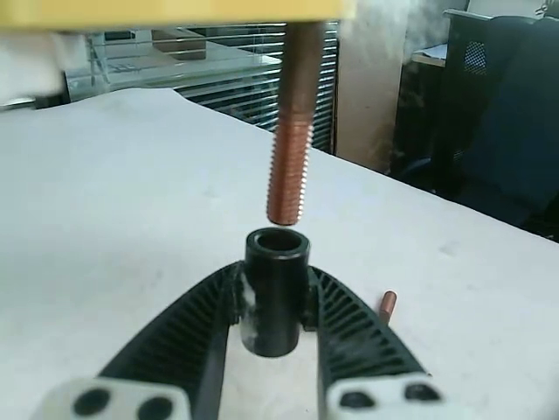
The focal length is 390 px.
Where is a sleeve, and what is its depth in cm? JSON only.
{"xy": [276, 307], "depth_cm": 11.8}
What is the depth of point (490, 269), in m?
0.35
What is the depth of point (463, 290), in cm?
32.3
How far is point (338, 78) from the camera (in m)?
1.03
